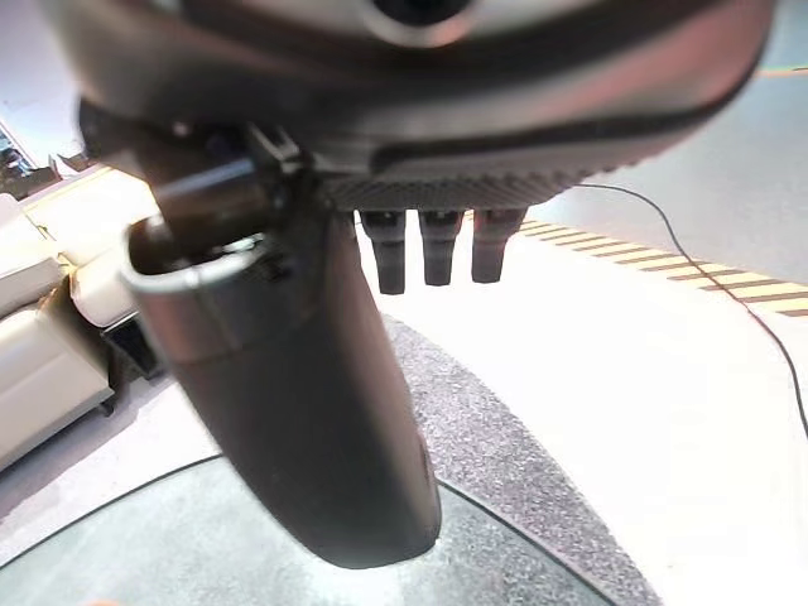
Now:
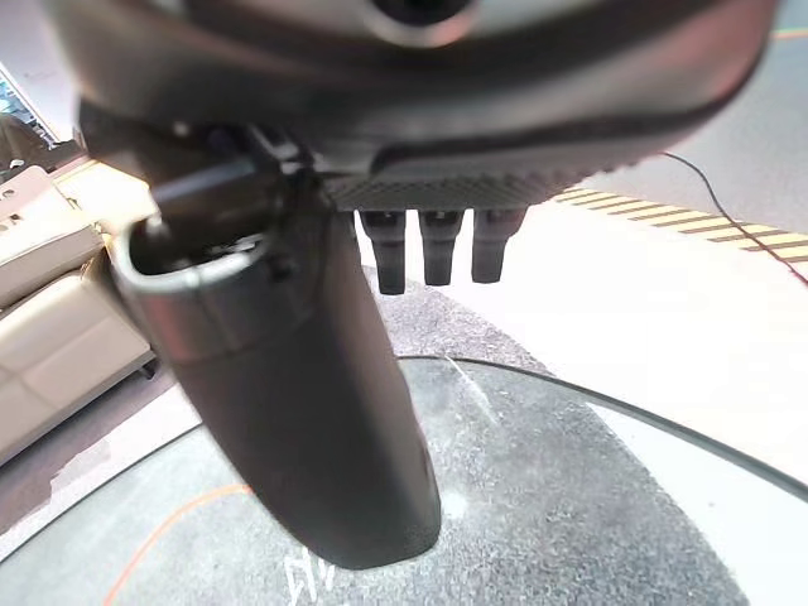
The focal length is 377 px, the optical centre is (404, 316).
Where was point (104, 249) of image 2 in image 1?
[67, 279]
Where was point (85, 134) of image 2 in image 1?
on the gripper
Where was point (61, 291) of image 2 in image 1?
[13, 326]
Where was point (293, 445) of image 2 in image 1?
on the gripper
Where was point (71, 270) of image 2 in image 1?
[27, 304]
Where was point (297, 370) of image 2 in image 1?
on the gripper
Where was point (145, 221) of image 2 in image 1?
on the gripper
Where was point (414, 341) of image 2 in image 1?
hidden
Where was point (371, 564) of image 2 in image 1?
on the gripper
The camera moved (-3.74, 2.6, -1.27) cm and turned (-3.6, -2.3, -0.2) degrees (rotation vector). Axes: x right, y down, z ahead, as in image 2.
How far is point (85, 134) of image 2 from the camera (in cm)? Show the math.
Same point in image 1: it moves with the camera, so can't triangulate
Depth by eye: about 5.7 cm
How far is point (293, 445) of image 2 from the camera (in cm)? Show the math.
Same point in image 1: it moves with the camera, so can't triangulate
Depth by eye: about 5.7 cm
